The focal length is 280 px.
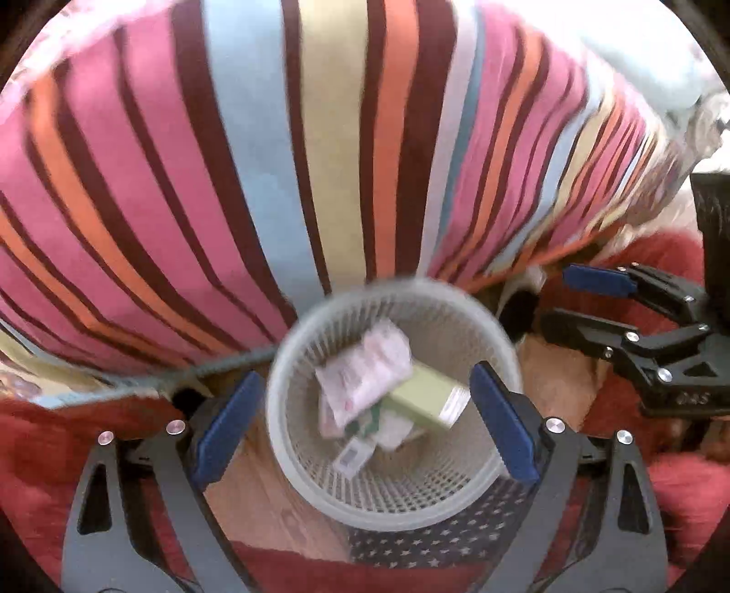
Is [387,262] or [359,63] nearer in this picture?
[359,63]

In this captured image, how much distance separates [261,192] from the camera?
0.128 metres

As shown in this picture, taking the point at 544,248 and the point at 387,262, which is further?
the point at 544,248

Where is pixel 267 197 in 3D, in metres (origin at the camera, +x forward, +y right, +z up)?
(0.132, -0.050, 0.051)

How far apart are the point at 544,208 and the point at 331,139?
253mm

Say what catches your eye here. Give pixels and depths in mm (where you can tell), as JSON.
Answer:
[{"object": "striped cover", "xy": [274, 160], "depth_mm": 117}, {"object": "pale green box", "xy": [427, 399]}, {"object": "red shaggy rug", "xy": [675, 479]}, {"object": "crumpled pink-white wrapper", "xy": [365, 370]}, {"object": "white mesh waste basket", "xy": [456, 502]}, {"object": "dark star-patterned cloth", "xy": [434, 543]}]

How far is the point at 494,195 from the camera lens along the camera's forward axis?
203mm

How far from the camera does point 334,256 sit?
194 mm

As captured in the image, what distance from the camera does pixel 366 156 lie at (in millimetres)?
134

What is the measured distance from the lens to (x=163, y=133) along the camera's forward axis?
79 millimetres

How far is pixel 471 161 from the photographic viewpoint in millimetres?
163

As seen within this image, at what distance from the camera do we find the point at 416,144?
0.139 metres

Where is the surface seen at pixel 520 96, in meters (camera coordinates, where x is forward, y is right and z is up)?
(0.125, 0.101, 0.130)

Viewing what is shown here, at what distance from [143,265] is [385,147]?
0.497ft

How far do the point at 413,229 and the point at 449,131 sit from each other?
8.1cm

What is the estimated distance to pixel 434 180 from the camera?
166 mm

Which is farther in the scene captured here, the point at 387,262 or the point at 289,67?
the point at 387,262

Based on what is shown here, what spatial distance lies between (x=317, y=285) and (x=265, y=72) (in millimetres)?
158
